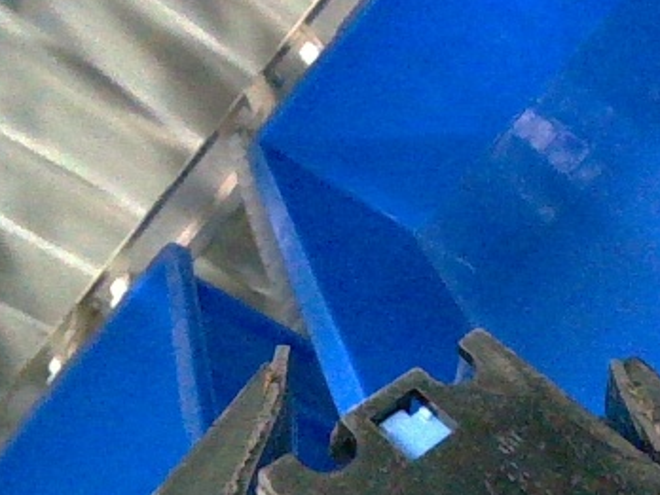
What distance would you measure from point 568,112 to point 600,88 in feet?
0.106

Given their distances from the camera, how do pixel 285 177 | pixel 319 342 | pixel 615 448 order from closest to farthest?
1. pixel 615 448
2. pixel 319 342
3. pixel 285 177

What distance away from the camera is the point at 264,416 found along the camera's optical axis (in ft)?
0.273

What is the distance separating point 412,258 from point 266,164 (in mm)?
140

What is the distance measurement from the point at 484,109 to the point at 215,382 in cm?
31.4

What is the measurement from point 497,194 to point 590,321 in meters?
0.160

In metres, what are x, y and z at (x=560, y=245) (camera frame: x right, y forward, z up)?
(0.171, 0.547, 0.001)

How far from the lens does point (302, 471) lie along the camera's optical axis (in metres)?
0.073

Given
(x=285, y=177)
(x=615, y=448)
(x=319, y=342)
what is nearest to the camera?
(x=615, y=448)

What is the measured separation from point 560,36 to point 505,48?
0.162 ft

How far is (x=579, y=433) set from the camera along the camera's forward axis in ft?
0.248

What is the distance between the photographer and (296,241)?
491 millimetres

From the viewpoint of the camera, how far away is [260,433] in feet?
0.264

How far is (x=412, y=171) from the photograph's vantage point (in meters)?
0.650

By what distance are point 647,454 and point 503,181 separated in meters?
0.559

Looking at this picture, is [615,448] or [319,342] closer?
[615,448]

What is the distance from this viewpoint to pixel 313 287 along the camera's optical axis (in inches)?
17.58

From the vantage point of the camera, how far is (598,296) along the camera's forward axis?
501mm

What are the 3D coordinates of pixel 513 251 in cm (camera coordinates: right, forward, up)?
(14.3, 58.0, -0.3)

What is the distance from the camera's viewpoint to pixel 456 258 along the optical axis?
2.051 feet

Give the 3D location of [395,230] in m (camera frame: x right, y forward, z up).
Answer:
(0.057, 0.648, 0.015)

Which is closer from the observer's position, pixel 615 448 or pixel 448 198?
pixel 615 448
